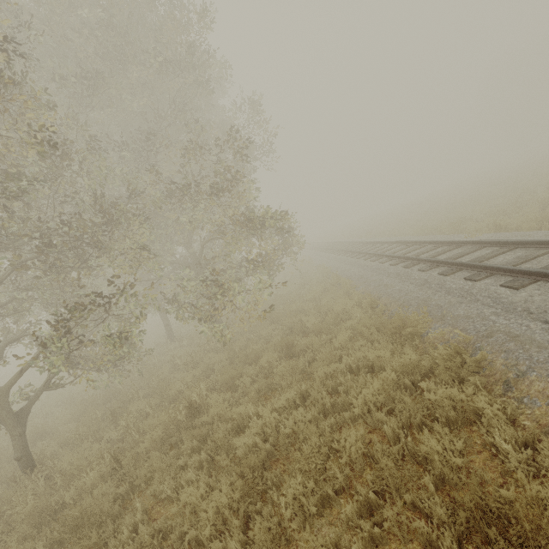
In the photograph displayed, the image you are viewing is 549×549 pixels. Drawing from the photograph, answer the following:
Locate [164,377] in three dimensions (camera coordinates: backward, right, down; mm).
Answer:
(-9359, -3758, 3524)

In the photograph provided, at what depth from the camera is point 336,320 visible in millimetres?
8633

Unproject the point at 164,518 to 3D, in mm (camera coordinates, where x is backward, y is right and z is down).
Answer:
(-4141, -1663, 3681)

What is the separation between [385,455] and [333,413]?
60.2 inches

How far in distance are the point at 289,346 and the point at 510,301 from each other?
18.4ft

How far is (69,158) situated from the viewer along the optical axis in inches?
261

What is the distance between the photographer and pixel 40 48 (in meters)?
9.44

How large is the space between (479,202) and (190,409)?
20.5 metres

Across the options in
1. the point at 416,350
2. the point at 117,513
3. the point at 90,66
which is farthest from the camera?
the point at 90,66

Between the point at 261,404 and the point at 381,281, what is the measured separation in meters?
6.34

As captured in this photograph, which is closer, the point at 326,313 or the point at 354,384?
the point at 354,384

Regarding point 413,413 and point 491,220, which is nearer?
point 413,413

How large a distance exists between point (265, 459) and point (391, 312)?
5.13 meters

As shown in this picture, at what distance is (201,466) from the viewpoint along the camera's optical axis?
16.3ft

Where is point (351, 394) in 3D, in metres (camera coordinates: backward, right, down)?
(-4.93, 1.38, 2.15)

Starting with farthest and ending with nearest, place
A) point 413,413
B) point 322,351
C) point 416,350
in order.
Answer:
1. point 322,351
2. point 416,350
3. point 413,413

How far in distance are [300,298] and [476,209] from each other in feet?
41.5

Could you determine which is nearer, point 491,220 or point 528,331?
point 528,331

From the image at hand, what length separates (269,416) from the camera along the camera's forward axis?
495 cm

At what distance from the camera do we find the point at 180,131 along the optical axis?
12.8m

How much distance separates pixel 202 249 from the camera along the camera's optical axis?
1202cm

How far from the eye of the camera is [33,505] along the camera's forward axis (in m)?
4.99
